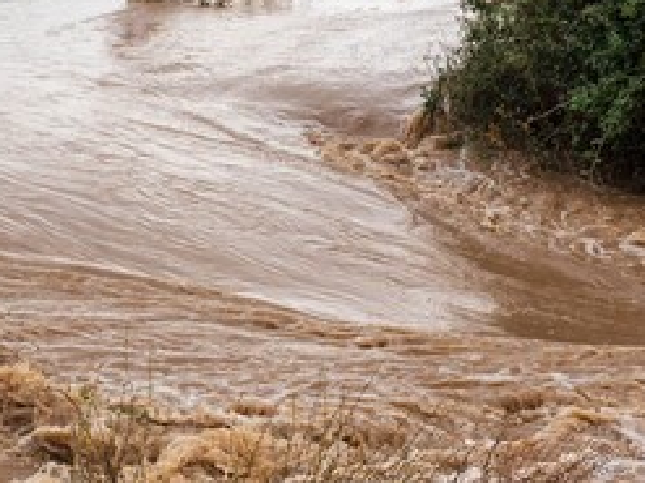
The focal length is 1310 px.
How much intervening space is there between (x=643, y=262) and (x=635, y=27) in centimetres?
202

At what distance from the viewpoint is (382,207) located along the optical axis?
918 centimetres

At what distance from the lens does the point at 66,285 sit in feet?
22.5

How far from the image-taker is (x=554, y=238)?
872 cm

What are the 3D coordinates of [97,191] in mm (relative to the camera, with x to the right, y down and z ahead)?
(-1533, -336, 8871)

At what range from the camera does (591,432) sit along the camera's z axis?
5366 millimetres

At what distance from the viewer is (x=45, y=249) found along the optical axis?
7601 mm

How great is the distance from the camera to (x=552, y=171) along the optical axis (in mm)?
9912

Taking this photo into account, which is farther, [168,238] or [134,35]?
[134,35]

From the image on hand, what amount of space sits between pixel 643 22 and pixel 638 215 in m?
1.44

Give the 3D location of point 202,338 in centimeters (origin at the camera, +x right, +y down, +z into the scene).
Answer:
(-57, 46, 626)

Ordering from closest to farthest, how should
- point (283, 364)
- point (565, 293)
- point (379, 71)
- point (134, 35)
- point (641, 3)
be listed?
point (283, 364) → point (565, 293) → point (641, 3) → point (379, 71) → point (134, 35)

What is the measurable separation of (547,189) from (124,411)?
552 centimetres

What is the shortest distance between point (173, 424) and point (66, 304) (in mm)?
1685

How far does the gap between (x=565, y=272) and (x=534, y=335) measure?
47.6 inches

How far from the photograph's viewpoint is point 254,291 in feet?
23.6

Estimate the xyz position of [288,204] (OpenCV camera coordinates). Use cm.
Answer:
(-23, -25, 900)

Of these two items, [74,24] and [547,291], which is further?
[74,24]

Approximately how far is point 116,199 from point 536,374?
3621 millimetres

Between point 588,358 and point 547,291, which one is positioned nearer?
point 588,358

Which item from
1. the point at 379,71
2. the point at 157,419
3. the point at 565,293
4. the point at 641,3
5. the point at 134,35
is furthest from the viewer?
the point at 134,35

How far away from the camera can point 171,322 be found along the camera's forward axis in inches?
253

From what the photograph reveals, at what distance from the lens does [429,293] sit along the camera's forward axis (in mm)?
7527
